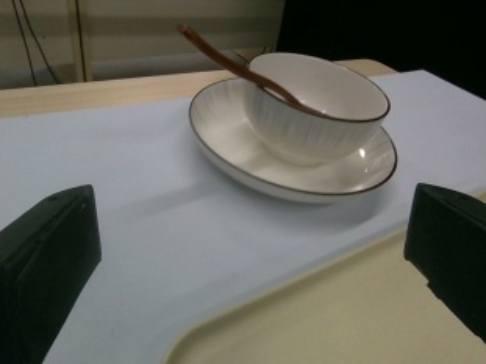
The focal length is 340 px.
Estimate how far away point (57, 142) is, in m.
0.278
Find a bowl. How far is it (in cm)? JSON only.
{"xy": [314, 136], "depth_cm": 23.7}
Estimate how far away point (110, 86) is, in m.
0.411
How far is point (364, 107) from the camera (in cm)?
28.6
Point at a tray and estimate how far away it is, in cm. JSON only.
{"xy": [358, 313], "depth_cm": 19.5}
